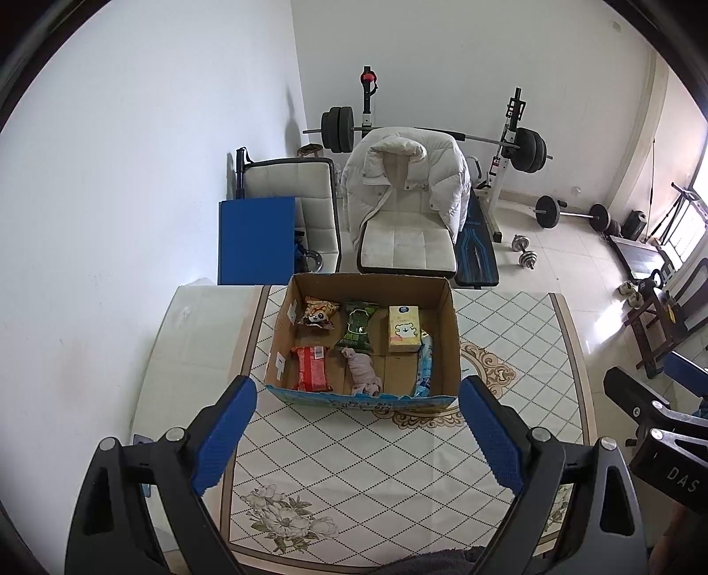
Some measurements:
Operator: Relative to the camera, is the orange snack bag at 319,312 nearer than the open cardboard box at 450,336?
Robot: No.
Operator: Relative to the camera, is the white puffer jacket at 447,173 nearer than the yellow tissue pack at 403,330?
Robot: No.
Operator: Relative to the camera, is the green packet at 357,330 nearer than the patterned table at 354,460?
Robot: No.
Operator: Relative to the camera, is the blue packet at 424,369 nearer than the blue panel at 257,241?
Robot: Yes.
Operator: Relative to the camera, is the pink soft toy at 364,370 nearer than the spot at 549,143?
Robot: Yes.
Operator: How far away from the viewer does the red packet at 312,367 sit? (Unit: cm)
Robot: Close to 52.4 cm.
